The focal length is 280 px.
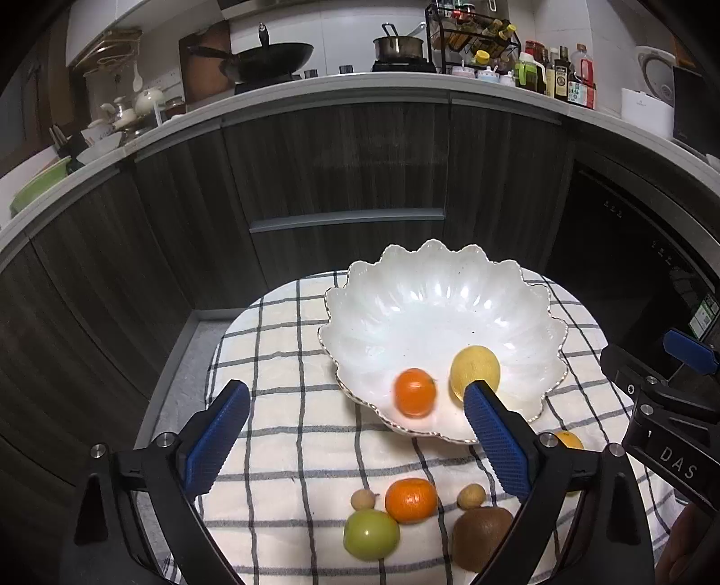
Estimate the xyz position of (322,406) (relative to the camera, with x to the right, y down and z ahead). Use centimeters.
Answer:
(-3.8, 11.1, 29.3)

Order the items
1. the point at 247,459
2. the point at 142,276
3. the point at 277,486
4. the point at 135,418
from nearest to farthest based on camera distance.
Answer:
the point at 277,486 → the point at 247,459 → the point at 135,418 → the point at 142,276

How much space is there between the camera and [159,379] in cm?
78.1

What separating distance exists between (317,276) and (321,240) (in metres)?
0.381

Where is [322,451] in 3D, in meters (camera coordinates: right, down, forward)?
(-0.035, 0.148, 0.254)

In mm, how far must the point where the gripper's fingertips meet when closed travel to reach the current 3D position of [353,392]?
122

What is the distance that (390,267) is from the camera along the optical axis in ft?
1.253

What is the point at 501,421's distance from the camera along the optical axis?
0.078m

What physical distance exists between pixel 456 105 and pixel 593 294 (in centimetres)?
62.9

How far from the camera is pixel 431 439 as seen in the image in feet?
0.833

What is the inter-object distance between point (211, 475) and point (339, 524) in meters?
0.197

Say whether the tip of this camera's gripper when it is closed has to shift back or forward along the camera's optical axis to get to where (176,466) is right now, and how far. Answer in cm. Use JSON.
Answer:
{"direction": "back", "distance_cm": 7.4}

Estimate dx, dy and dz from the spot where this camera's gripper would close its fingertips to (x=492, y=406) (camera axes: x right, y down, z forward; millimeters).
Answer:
(49, 1, -44)

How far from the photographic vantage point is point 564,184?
1.994 ft

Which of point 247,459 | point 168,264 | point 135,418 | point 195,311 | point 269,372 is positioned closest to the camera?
point 247,459

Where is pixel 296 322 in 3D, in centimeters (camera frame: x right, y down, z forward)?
(-8.6, 2.3, 39.1)

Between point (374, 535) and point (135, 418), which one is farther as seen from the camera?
point (135, 418)

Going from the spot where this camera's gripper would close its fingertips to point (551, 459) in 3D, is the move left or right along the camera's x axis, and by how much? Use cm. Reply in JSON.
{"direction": "right", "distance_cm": 5.6}

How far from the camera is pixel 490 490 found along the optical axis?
0.203 m

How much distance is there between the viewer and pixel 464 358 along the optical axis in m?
0.262

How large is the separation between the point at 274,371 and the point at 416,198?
607 mm

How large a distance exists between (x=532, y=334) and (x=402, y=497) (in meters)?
0.247

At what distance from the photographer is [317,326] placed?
0.385m

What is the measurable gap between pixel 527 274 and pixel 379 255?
0.494m

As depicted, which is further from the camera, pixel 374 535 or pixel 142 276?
pixel 142 276

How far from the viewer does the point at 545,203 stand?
0.680 meters

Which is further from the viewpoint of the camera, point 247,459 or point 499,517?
point 247,459
